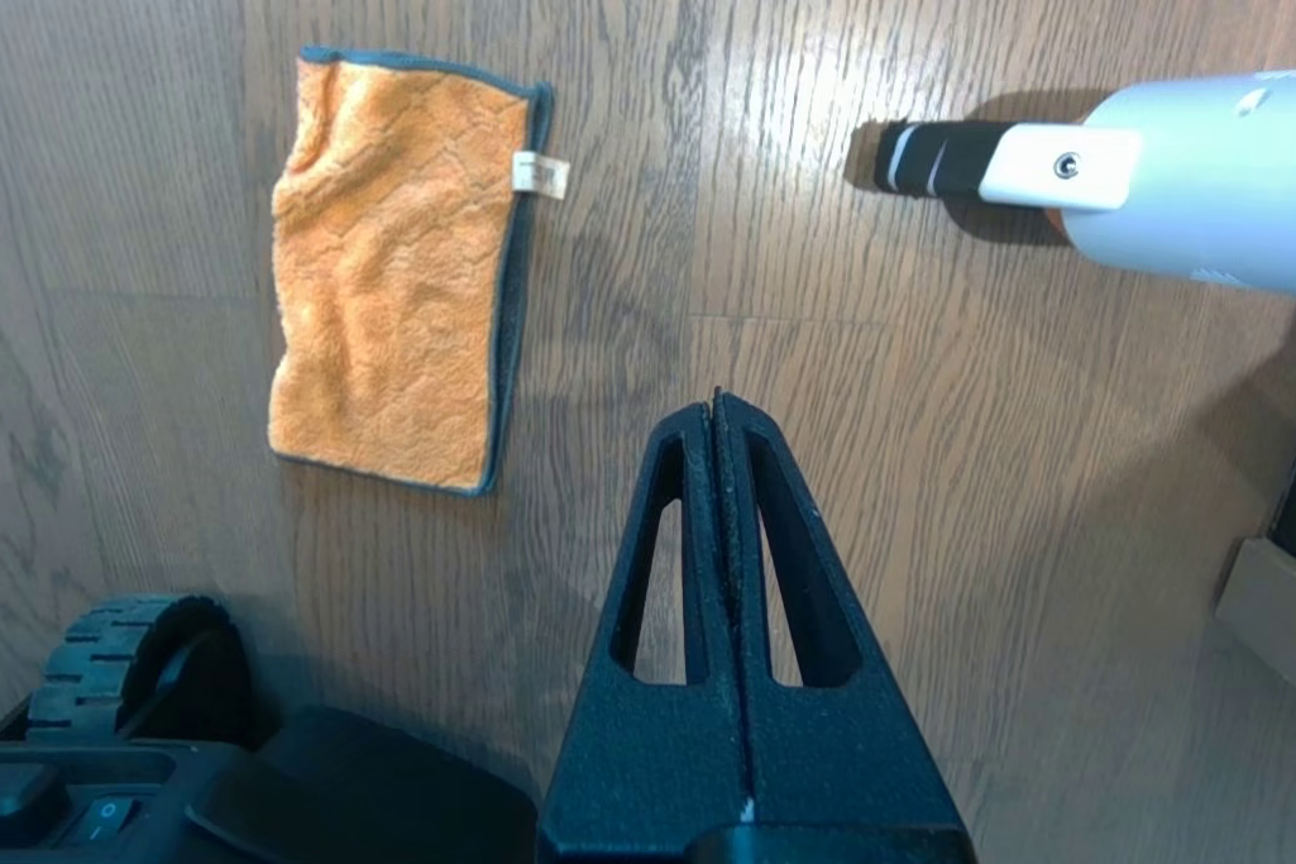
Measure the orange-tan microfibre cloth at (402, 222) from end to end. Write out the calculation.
Physical size: about 23.5 cm
Opposite edges: (369, 473), (424, 59)
Size in pixels = sqrt((424 - 369)^2 + (473 - 59)^2) = 418 px
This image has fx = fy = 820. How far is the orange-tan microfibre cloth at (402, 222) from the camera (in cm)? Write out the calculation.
Distance from the camera = focal length * physical size / size in pixels = 820 * 23.5 / 418 = 46.1 cm
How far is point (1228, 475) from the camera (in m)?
0.510
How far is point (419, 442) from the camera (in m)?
0.494
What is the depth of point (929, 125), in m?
0.369
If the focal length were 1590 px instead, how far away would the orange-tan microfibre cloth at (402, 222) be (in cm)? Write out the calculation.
Distance from the camera = focal length * physical size / size in pixels = 1590 * 23.5 / 418 = 89.4 cm
